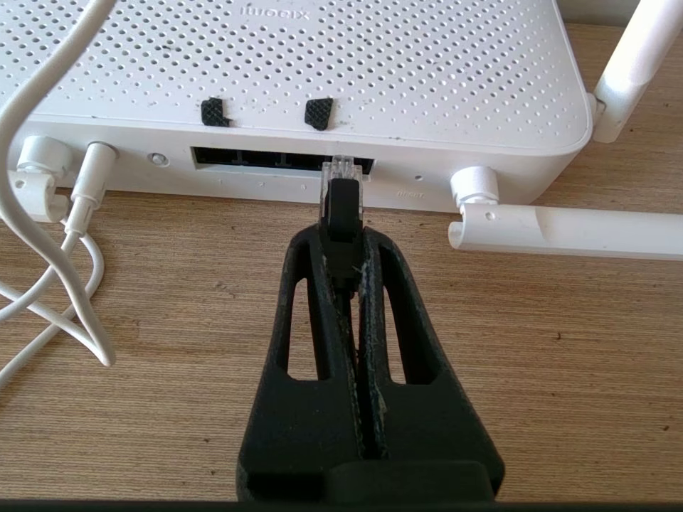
From the router at 272,70 to the spot at pixel 95,223 it is 88 millimetres.
Seen from the camera, the router at 272,70 lies at a depth of 157 millimetres.
The spot at pixel 216,272 and the spot at pixel 558,484 differ in depth, and the closer of them is the spot at pixel 558,484.
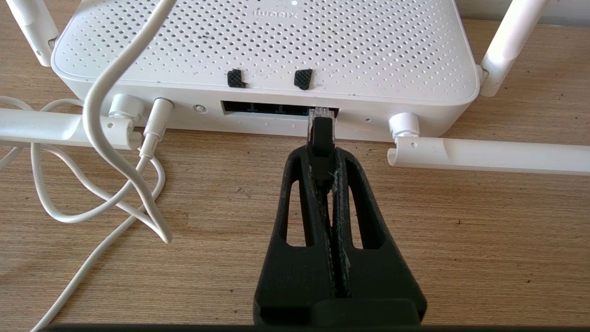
From the spot at pixel 517,145 to the router at 263,50 it is 145 millimetres.
Seen from the camera, the router at 263,50 lies at a depth of 160 millimetres.
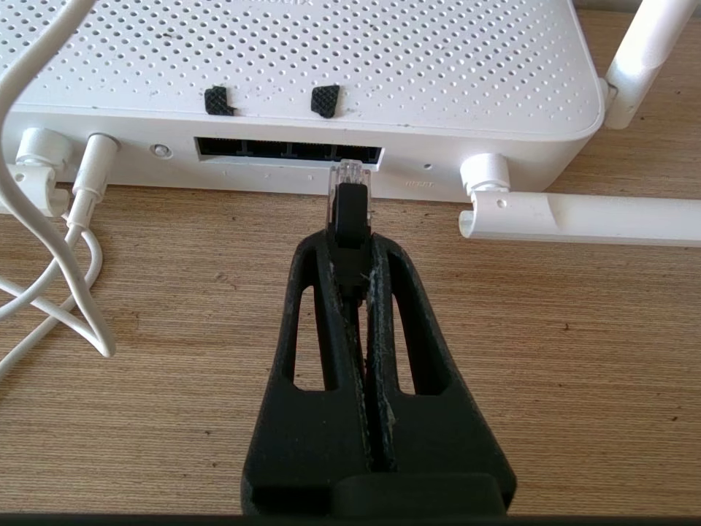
From the router at 263,66 to the spot at pixel 679,382 it is 169 millimetres.
Seen from the camera, the router at 263,66 lies at a depth of 155 millimetres.
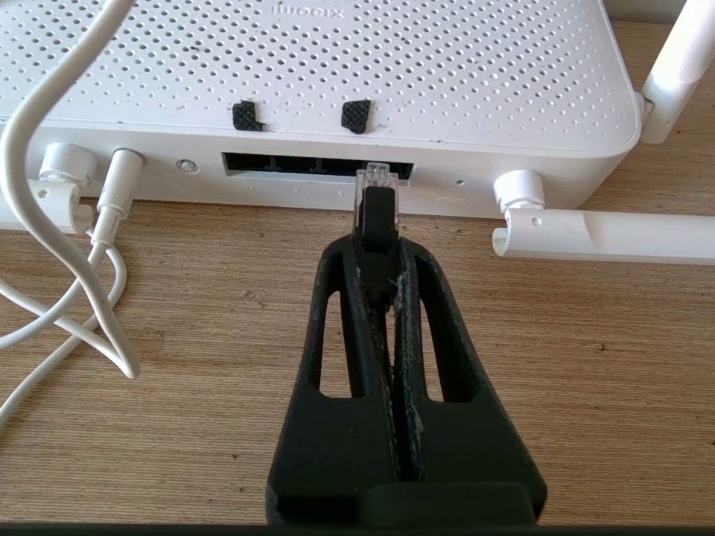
From the router at 304,66 to the spot at pixel 440,227 it is 75 millimetres.
Seen from the camera, the router at 304,66 lies at a depth of 159 millimetres.
